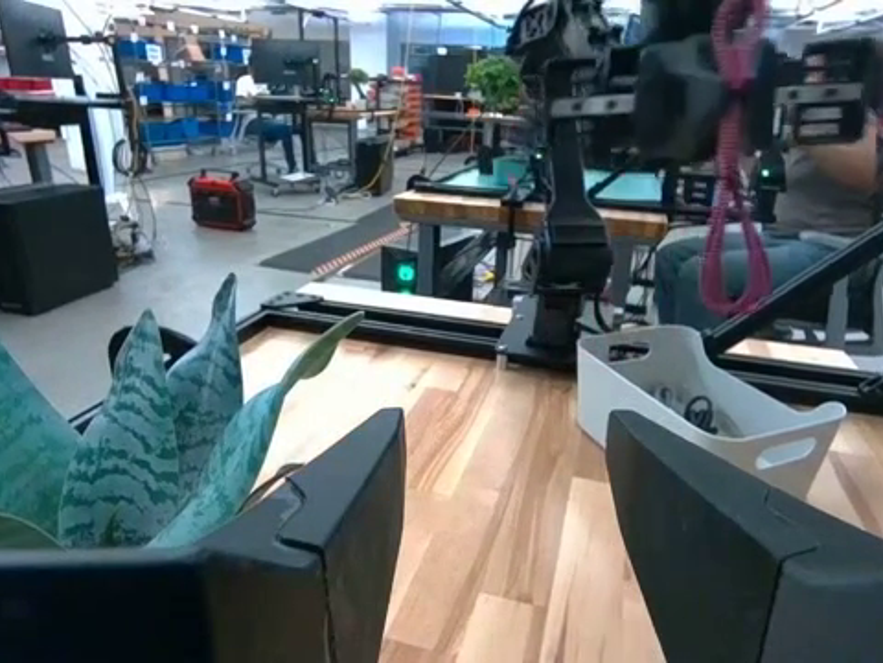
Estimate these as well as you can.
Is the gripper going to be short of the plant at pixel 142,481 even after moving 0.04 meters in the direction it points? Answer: Yes
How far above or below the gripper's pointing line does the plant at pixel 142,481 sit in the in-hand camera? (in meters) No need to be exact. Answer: 0.07 meters down
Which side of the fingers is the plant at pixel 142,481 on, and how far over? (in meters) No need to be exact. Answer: 0.14 meters left
